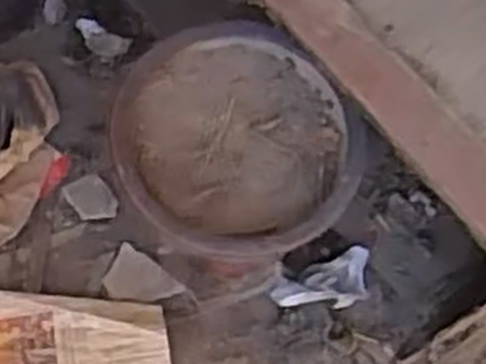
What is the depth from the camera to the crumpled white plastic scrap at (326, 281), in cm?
124.8
